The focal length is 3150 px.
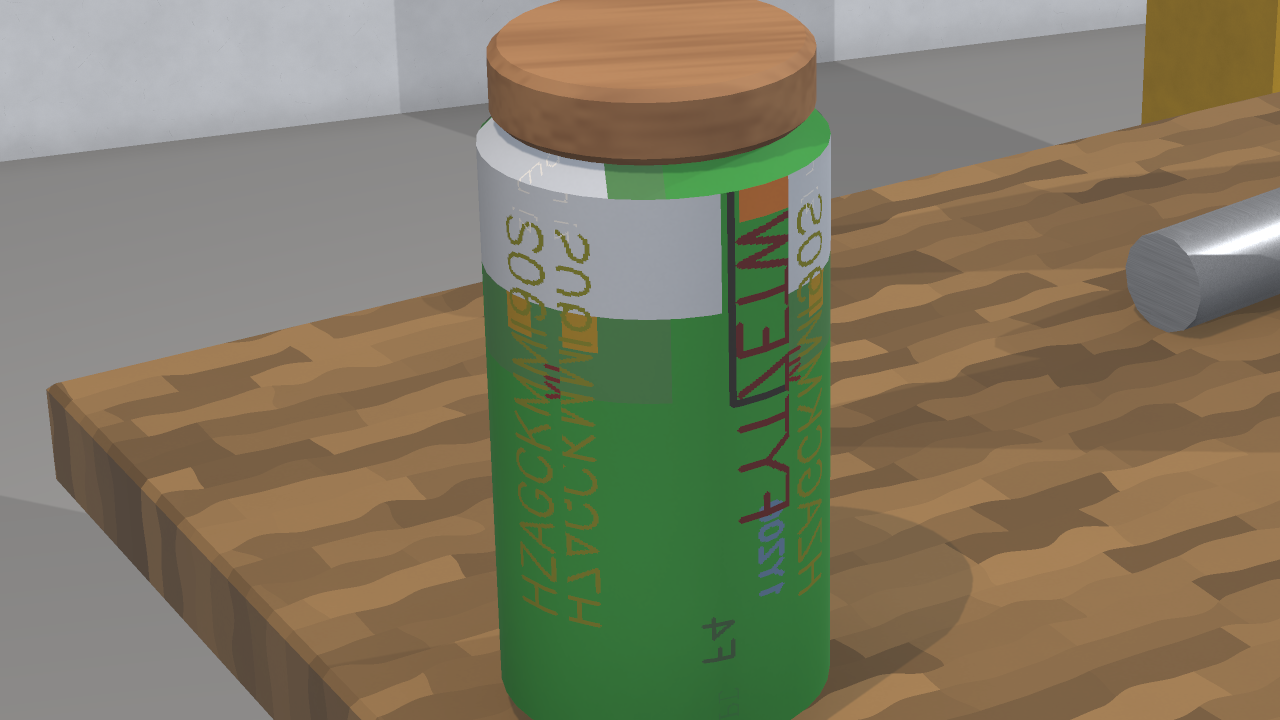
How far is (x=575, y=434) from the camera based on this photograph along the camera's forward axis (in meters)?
0.61

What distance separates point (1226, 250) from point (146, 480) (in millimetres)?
283

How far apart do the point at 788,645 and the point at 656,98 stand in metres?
0.12

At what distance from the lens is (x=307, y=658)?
684mm

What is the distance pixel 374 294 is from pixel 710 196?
223.4 cm

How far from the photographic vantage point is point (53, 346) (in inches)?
106.96

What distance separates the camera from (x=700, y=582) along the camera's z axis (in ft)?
2.02

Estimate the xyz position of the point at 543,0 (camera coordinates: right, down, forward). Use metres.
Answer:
(-0.099, -0.368, 3.224)

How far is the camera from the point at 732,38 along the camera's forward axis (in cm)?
60.3

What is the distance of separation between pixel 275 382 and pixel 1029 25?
2.66 metres

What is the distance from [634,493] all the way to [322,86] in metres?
2.62

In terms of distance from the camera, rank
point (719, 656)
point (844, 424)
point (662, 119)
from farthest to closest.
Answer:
point (844, 424) → point (719, 656) → point (662, 119)

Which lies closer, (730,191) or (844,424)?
(730,191)

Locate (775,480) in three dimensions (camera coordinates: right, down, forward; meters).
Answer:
(0.026, 0.024, 0.616)

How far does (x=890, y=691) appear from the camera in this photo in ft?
2.17

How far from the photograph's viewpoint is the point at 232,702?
2.17m

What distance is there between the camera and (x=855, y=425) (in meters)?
0.78

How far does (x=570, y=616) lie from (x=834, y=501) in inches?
5.23

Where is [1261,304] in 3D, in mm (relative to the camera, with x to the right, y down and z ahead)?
(166, -15, 841)

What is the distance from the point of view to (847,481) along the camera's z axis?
75.2cm

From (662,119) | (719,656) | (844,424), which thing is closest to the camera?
(662,119)

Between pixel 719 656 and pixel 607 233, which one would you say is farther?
pixel 719 656
